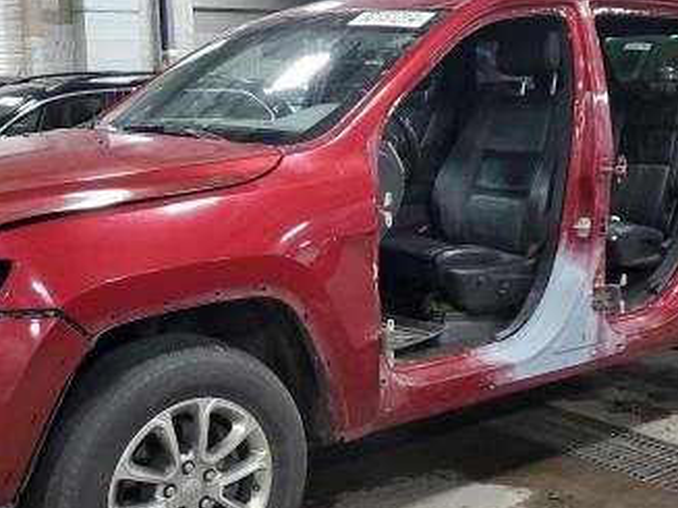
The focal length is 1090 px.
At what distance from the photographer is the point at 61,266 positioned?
242 cm

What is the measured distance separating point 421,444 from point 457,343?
0.67 m

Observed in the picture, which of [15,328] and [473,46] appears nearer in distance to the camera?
[15,328]

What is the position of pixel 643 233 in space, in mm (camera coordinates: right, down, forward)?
(1183, -79, 4285)

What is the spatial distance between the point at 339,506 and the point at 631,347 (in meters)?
1.18

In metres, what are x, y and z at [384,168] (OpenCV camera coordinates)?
(0.14, -0.26, 3.31)

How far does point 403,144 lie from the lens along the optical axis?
4476 mm

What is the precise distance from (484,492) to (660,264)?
1193 millimetres

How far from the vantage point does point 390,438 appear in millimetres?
4204

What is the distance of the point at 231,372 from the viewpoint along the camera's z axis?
8.85ft

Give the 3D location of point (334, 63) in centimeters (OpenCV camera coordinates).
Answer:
(-1, -59, 341)

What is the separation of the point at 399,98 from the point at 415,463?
4.75 ft

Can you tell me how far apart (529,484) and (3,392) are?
6.69ft

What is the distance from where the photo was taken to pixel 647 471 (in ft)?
12.7

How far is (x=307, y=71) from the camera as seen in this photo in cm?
345

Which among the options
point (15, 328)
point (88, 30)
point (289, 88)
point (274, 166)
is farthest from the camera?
point (88, 30)

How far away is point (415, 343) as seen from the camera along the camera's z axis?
3558mm

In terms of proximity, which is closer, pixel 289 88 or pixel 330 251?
pixel 330 251

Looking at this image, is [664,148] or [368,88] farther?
[664,148]

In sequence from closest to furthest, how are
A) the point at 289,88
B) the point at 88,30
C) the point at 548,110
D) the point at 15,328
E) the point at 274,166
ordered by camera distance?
the point at 15,328 < the point at 274,166 < the point at 289,88 < the point at 548,110 < the point at 88,30

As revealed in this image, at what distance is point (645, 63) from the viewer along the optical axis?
15.2 ft

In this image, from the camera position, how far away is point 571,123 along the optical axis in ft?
12.0

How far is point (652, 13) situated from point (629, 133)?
2.17 feet
